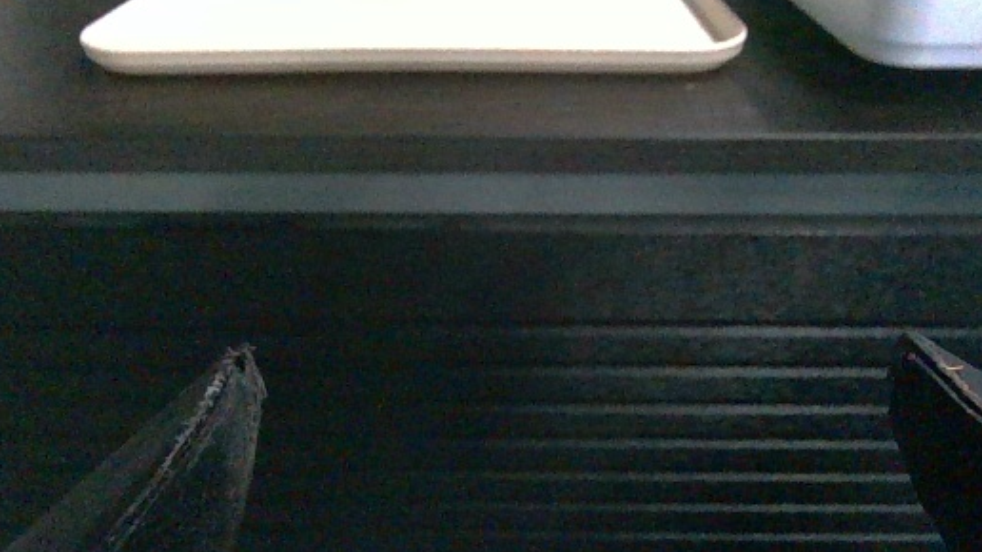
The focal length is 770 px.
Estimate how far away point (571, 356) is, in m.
0.33
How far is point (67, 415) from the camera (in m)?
0.35
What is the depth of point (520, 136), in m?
0.29
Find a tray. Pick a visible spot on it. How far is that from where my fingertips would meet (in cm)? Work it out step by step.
Where the fingertips would meet: at (569, 382), depth ≈ 10.0 cm
Tray: at (625, 21), depth ≈ 40.5 cm
Ahead = object depth − fingertip depth = 40.5 − 10.0 = 30.5 cm
Right of the fingertips ≈ 5.6 cm
Down from the fingertips ≈ -12.2 cm
Total distance = √(ahead² + right² + down²) = √(30.5² + 5.6² + (-12.2)²) = 33.3 cm
